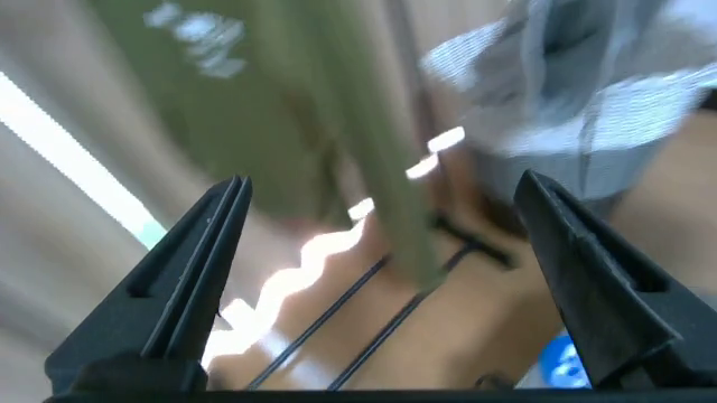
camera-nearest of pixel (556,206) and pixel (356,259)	Pixel (556,206)
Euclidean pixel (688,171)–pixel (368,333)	36.6 inches
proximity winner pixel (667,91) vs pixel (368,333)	Pixel (667,91)
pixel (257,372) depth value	36.1 inches
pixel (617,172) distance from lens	27.7 inches
